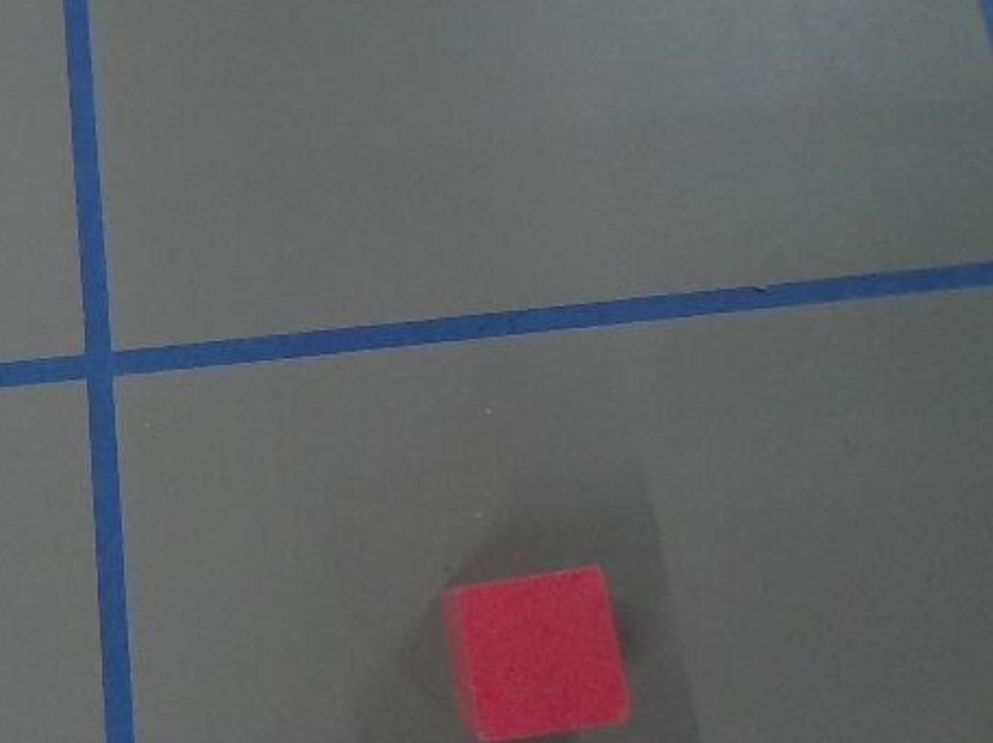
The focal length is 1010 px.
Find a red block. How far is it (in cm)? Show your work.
Pixel: (533, 639)
Endpoints: (523, 578), (548, 732)
Size in the image = √((548 - 523)² + (732 - 578)²) = 156 px
Actual size ≈ 5.1 cm
Depth = focal length · actual size / size in the image = 1010 · 5.1 / 156 = 33.0 cm
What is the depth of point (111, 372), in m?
0.41
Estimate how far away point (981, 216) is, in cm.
44.8
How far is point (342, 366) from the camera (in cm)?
41.8
